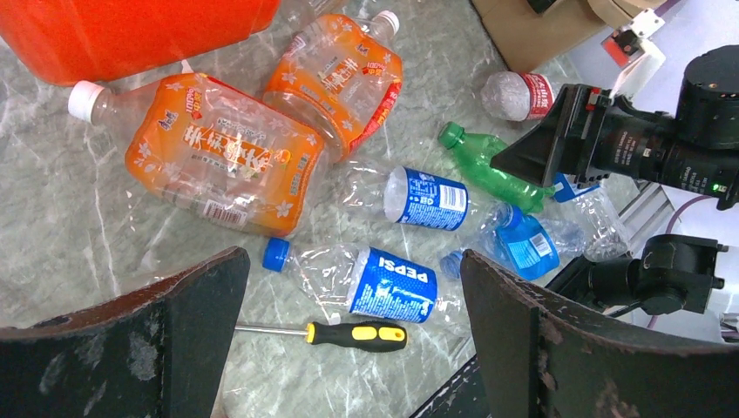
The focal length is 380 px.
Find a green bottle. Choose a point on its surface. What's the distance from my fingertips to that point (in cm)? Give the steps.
Where the fingertips would meet: at (353, 255), depth ≈ 14.9 cm
Green bottle: at (473, 147), depth ≈ 45.3 cm
Forward = object depth - fingertip depth = 45.3 - 14.9 = 30.4 cm
Right of the fingertips ≈ 13.3 cm
Down from the fingertips ≈ -9.4 cm
Total distance = sqrt(forward^2 + right^2 + down^2) = sqrt(30.4^2 + 13.3^2 + (-9.4)^2) = 34.5 cm
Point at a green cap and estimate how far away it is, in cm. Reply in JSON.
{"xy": [452, 131], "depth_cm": 45.2}
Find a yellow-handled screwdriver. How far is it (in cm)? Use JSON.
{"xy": [373, 335], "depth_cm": 36.0}
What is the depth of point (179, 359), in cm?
9.6
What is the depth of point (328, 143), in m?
0.346
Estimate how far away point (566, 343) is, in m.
0.070
